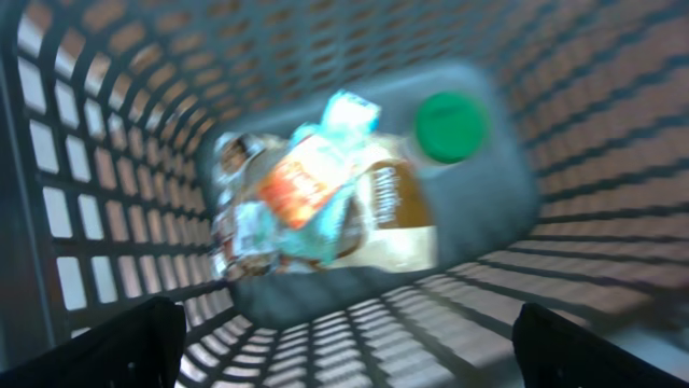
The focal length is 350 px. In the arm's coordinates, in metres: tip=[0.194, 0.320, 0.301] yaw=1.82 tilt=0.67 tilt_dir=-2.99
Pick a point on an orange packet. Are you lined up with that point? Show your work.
Orange packet: pixel (307, 177)
Spot straight below the gripper: (322, 283)
Gap right in the image ≈ -0.018 m
Gap up in the image ≈ 0.097 m
Image right, in the arm's axes = (cos(yaw), sin(yaw)) = (cos(1.82), sin(1.82)) = (-0.247, 0.969)
Image up, in the arm's axes = (-sin(yaw), cos(yaw)) = (-0.969, -0.247)
Move = gap right * image right + gap up * image up = -0.018 * (-0.247, 0.969) + 0.097 * (-0.969, -0.247) = (-0.090, -0.041) m
Target = tip + move = (0.194, 0.320) + (-0.090, -0.041) = (0.104, 0.279) m
Distance to move = sqrt((-0.090)^2 + (-0.041)^2) = 0.099 m
Lined up (within 0.02 m)? 0.099 >= 0.02, so no
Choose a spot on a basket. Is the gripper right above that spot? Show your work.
Basket: pixel (135, 77)
Spot straight below the gripper: (322, 283)
Gap right in the image ≈ -0.148 m
Gap up in the image ≈ 0.153 m
Image right, in the arm's axes = (cos(yaw), sin(yaw)) = (cos(1.82), sin(1.82)) = (-0.247, 0.969)
Image up, in the arm's axes = (-sin(yaw), cos(yaw)) = (-0.969, -0.247)
Move = gap right * image right + gap up * image up = -0.148 * (-0.247, 0.969) + 0.153 * (-0.969, -0.247) = (-0.112, -0.181) m
Target = tip + move = (0.194, 0.320) + (-0.112, -0.181) = (0.082, 0.139) m
Distance to move = sqrt((-0.112)^2 + (-0.181)^2) = 0.213 m
Lined up (within 0.02 m)? 0.213 >= 0.02, so no
